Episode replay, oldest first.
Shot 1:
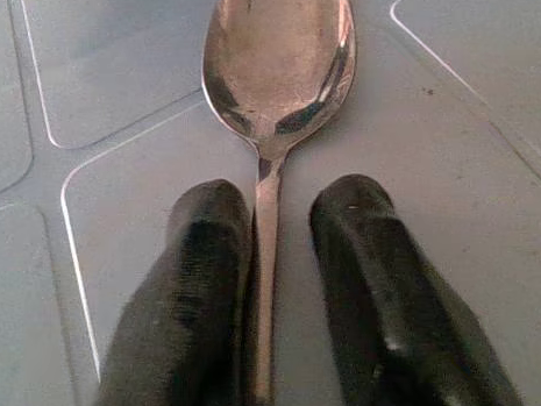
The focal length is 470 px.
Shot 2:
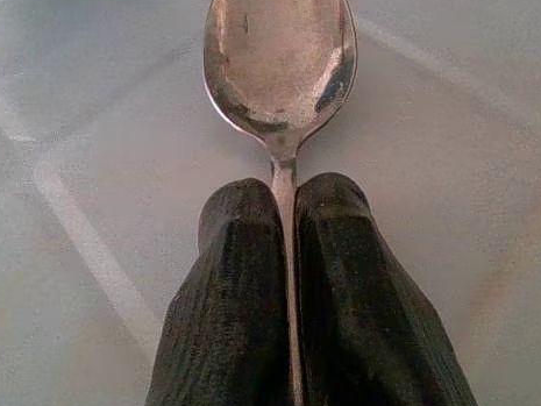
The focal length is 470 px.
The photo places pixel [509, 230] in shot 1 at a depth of 10.4 cm.
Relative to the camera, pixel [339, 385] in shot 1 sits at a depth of 8.4 cm.
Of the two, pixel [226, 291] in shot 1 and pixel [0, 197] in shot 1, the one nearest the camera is pixel [226, 291] in shot 1.
